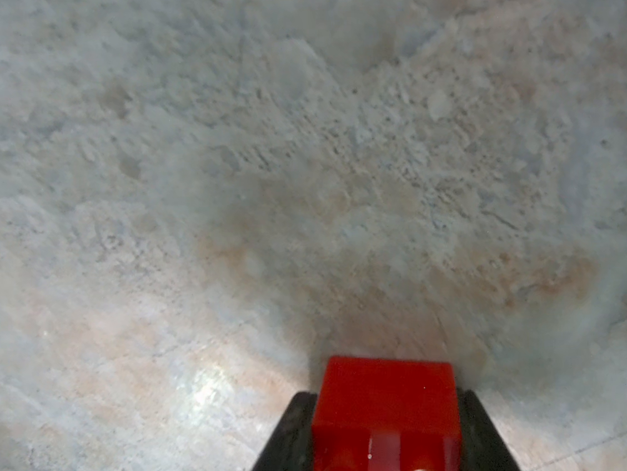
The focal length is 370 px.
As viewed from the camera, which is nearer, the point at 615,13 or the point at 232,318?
the point at 615,13

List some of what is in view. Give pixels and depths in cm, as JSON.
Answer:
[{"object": "red brick", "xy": [387, 440], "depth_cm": 7.9}, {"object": "tabletop", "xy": [355, 129], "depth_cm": 7.7}]

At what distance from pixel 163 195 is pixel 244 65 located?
35mm

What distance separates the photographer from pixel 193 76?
3.16 inches

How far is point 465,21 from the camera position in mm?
64

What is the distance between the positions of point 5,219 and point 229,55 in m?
0.07

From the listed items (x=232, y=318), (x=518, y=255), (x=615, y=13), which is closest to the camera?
(x=615, y=13)

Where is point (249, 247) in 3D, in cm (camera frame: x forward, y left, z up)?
(9.4, 1.4, -0.2)

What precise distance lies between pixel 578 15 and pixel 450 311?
0.06m

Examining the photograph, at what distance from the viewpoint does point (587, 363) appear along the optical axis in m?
0.09

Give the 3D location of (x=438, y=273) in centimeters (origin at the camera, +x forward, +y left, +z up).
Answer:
(8.5, -3.0, -0.8)

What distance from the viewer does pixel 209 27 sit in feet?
0.25

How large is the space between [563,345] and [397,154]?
0.198 feet

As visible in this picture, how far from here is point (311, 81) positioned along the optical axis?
0.07 metres

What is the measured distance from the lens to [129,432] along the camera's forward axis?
0.13 meters

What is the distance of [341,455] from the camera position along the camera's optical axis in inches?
3.23

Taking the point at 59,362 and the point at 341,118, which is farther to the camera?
the point at 59,362

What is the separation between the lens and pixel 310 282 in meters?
0.09
